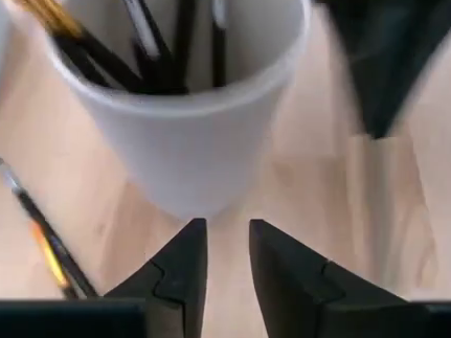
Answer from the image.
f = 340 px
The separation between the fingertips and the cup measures 3.9 cm.
